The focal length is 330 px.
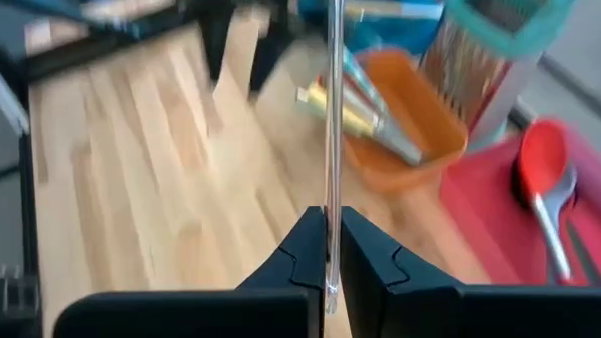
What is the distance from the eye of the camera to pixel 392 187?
428mm

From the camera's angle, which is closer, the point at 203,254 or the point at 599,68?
the point at 203,254

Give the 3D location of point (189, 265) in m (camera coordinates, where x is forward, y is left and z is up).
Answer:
(0.445, 0.150, -0.131)

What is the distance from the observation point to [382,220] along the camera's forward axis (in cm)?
45.1

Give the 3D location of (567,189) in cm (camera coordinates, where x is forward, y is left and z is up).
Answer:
(39.6, -33.1, -2.6)

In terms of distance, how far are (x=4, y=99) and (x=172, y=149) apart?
317 millimetres

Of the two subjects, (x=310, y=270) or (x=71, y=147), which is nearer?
(x=310, y=270)

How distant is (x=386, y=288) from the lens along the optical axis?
6.0 centimetres

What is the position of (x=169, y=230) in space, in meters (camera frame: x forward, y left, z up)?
(0.471, 0.188, -0.089)

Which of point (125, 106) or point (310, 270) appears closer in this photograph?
point (310, 270)

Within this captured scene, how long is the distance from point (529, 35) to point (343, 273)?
35.4 centimetres

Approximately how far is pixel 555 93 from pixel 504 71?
5.067 ft

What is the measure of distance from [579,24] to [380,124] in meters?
1.992

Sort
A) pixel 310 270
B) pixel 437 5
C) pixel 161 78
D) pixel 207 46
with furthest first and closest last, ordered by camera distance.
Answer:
1. pixel 161 78
2. pixel 437 5
3. pixel 207 46
4. pixel 310 270

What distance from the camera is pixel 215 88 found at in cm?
58.9

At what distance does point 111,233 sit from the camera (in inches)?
18.76

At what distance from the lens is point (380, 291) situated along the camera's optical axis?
0.209 ft

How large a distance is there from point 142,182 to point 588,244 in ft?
2.055

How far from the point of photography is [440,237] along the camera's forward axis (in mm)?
433

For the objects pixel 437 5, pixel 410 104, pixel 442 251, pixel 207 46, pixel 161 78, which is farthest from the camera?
pixel 161 78

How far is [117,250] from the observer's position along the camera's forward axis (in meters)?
0.463

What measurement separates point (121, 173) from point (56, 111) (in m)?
0.209

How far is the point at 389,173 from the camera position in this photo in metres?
0.478
